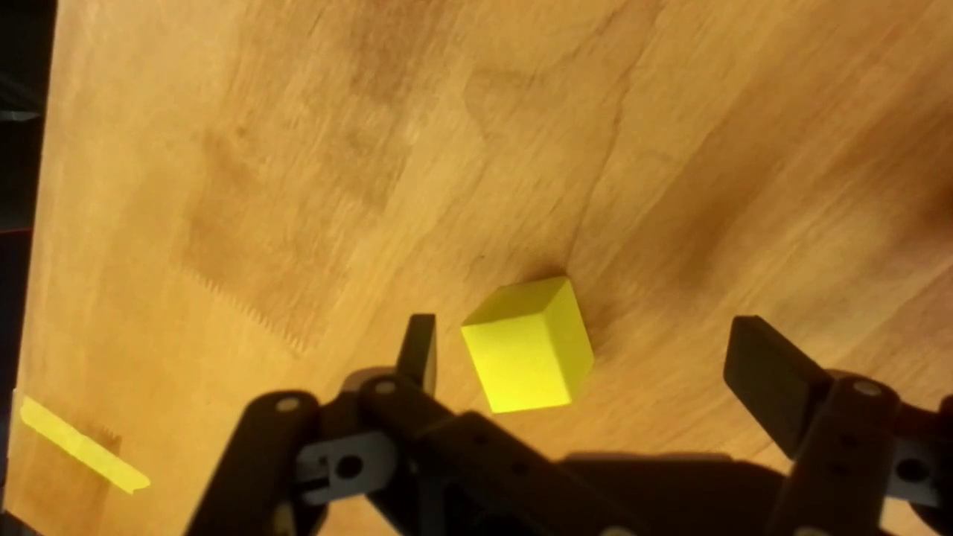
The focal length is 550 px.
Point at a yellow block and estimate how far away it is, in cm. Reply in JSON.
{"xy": [528, 346], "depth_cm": 17.1}
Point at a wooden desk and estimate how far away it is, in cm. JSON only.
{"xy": [418, 149], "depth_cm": 18.7}
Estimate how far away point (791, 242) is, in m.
0.164
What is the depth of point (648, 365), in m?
0.193
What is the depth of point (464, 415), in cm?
9.8
